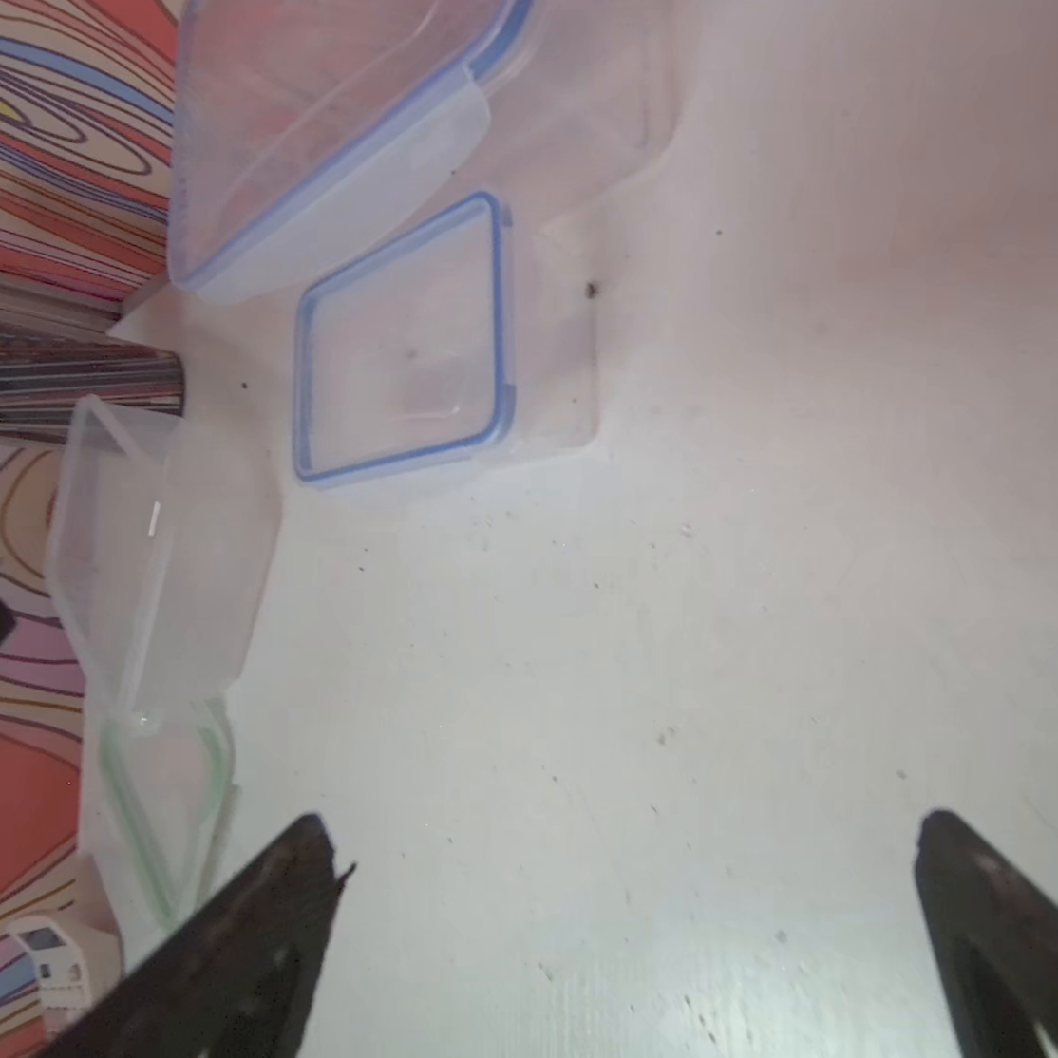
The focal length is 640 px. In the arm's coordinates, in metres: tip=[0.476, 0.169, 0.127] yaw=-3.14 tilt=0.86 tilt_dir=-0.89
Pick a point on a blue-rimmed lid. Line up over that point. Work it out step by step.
Blue-rimmed lid: pixel (332, 165)
Going straight down, the gripper lands at: (859, 732)
Error right in the image ≈ -0.138 m
Error up in the image ≈ 0.170 m
Image right, in the arm's axes = (cos(yaw), sin(yaw)) = (cos(-3.14), sin(-3.14)) = (-1.000, -0.002)
Image up, in the arm's axes = (-sin(yaw), cos(yaw)) = (0.002, -1.000)
Move = error right × image right + error up × image up = -0.138 × (-1.000, -0.002) + 0.170 × (0.002, -1.000) = (0.138, -0.170) m
New position = tip + move = (0.476, 0.169) + (0.138, -0.170) = (0.614, -0.001) m
Length of the move = √(0.138² + (-0.170)²) = 0.219 m
Already lined up (within 0.02 m)? 0.219 ≥ 0.02, so no
